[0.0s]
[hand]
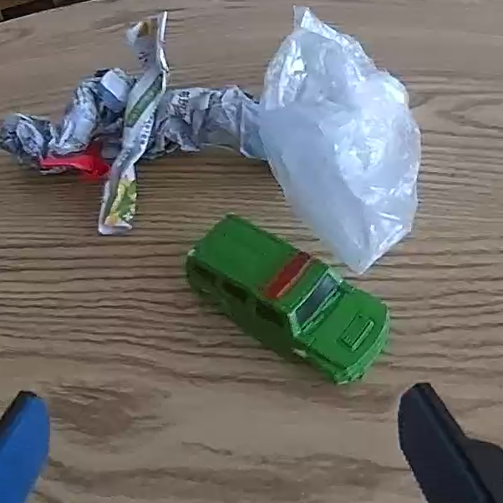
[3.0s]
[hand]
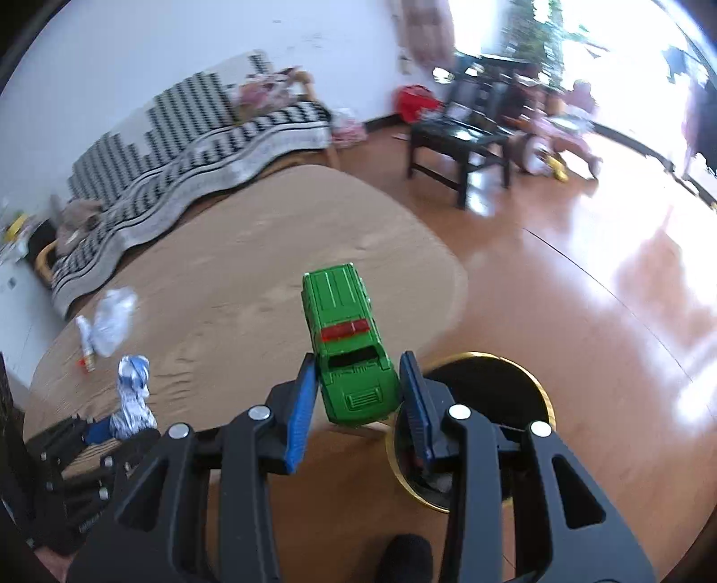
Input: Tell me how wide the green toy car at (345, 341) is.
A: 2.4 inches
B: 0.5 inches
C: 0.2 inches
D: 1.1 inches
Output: D
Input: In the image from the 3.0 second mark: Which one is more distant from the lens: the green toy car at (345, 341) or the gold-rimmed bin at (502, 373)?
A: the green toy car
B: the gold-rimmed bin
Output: B
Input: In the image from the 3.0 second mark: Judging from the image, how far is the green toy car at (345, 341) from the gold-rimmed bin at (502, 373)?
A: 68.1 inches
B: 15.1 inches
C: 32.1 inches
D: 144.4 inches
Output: B
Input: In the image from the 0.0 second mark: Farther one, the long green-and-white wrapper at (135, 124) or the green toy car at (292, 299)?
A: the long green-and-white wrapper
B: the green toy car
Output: A
